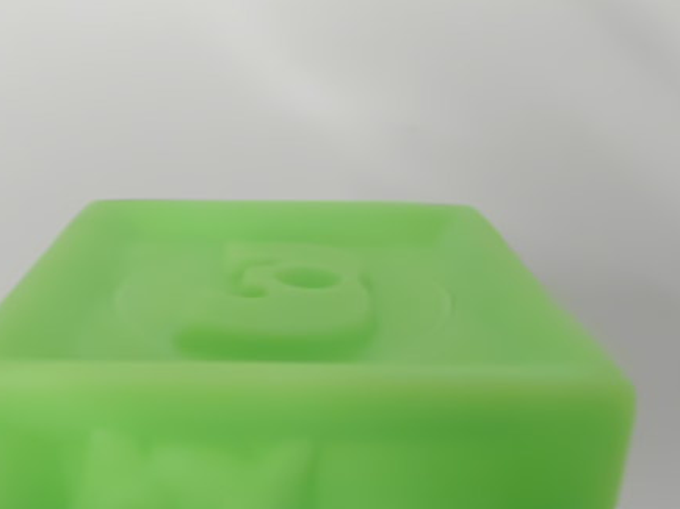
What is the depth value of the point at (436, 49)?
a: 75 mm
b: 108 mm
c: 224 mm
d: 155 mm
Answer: c
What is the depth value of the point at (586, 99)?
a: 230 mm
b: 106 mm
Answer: a
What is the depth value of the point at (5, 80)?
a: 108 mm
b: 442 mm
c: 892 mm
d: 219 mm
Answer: d
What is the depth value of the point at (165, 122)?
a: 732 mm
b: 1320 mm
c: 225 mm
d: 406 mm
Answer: c
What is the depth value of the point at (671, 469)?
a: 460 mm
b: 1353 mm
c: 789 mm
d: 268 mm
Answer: d
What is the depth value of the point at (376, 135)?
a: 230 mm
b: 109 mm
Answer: a
